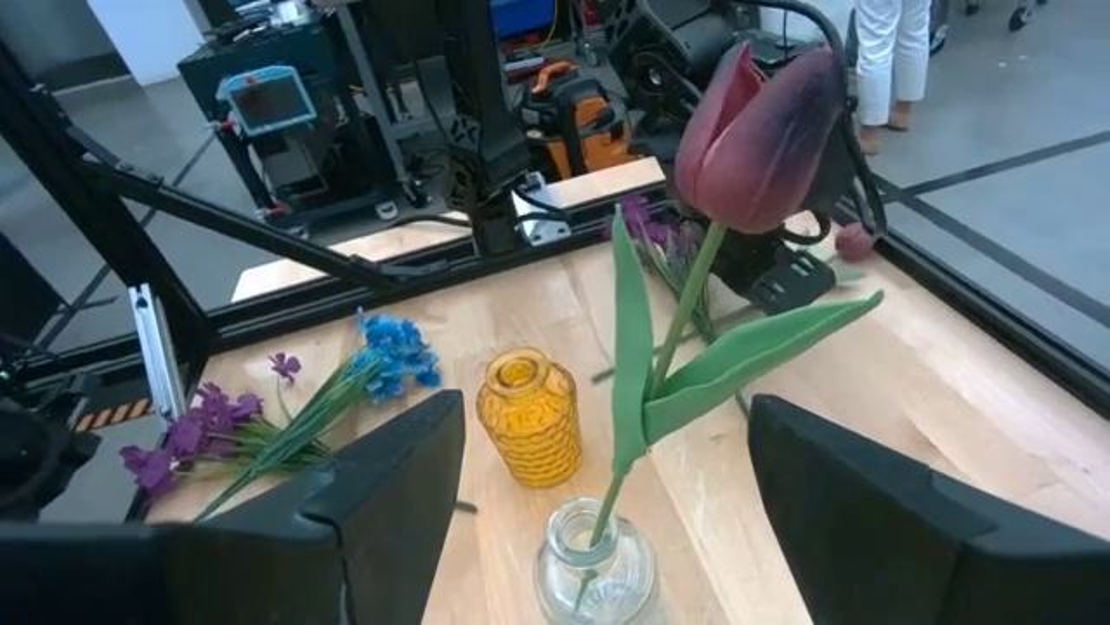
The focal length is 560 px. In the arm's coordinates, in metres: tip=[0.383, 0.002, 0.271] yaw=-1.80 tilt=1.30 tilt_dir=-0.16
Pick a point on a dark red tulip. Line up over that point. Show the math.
Dark red tulip: pixel (753, 129)
Going straight down, the gripper lands: below the picture
Offset right in the picture ≈ 0.041 m
Offset up in the picture ≈ 0.049 m
Picture right, in the arm's axes = (cos(yaw), sin(yaw)) = (cos(-1.80), sin(-1.80)) = (-0.227, -0.974)
Picture up, in the arm's axes = (-sin(yaw), cos(yaw)) = (0.974, -0.227)
Move = offset right · picture right + offset up · picture up = 0.041 · (-0.227, -0.974) + 0.049 · (0.974, -0.227) = (0.038, -0.051) m
New position = tip + move = (0.383, 0.002) + (0.038, -0.051) = (0.421, -0.049) m
Distance to move = √(0.038² + (-0.051)²) = 0.064 m
Lined up before the move (within 0.02 m)? 0.064 ≥ 0.02, so no
